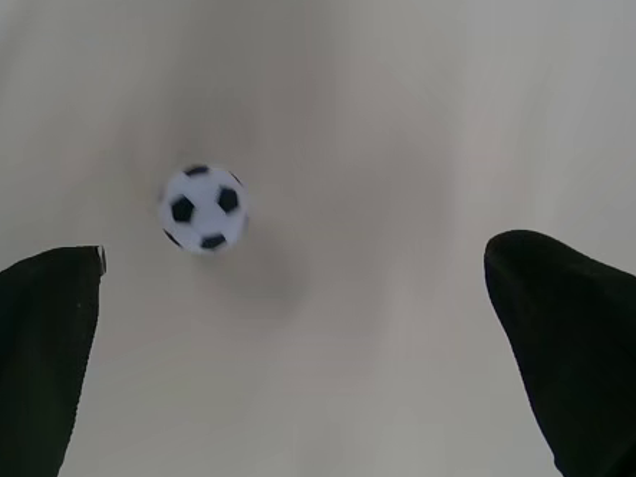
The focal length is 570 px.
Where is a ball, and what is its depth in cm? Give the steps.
Location: (204, 210)
Opposite edges: (158, 209), (249, 209)
Size in pixels = 249 - 158 = 91 px
Actual size ≈ 2.2 cm
Depth = focal length × actual size / size in pixels = 570 × 2.2 / 91 = 13.8 cm
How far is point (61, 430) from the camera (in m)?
0.079
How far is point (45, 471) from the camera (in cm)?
7.3
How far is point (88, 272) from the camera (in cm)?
9.4
